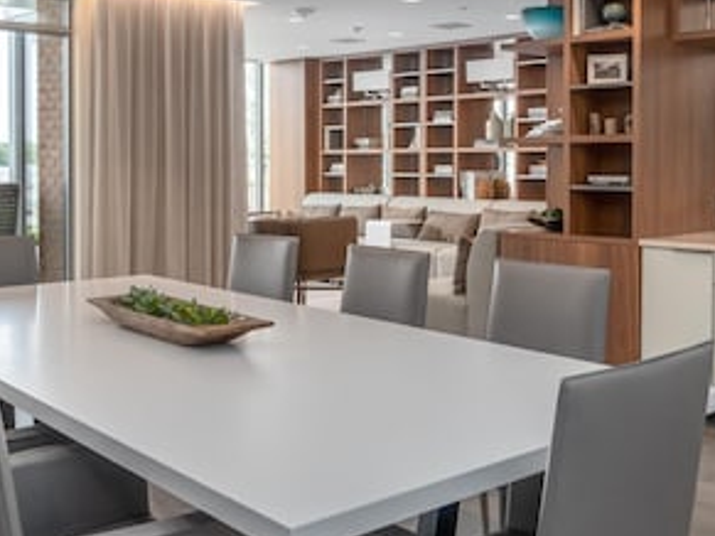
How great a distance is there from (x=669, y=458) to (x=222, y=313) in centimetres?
149

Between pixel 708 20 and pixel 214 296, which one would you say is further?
pixel 708 20

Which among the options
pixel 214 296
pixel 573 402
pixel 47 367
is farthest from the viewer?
pixel 214 296

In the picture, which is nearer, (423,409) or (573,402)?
(573,402)

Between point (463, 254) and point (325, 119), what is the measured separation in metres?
5.89

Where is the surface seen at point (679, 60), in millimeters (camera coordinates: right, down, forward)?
(1714, -1104, 4948)

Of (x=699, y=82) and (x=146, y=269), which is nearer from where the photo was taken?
(x=699, y=82)

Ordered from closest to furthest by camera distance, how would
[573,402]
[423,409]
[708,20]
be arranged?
[573,402] < [423,409] < [708,20]

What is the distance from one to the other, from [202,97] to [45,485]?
5283mm

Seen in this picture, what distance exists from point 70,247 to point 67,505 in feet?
15.7

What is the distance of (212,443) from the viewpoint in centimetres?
176

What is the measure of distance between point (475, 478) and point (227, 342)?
124 cm

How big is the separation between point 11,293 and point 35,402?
1734mm

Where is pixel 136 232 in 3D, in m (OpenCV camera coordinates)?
(-1.56, -0.26, 6.83)

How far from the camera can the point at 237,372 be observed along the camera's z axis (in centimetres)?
236

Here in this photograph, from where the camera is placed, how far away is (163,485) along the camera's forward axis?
1.65 metres

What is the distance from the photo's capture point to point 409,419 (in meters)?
1.93

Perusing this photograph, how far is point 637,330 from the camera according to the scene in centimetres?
488

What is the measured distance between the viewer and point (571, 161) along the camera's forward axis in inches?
201

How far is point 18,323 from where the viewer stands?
305 cm

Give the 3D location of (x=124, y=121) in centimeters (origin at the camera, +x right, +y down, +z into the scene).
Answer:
(-164, -103, 670)

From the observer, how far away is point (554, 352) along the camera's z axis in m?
2.90

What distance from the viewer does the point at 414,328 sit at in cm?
307
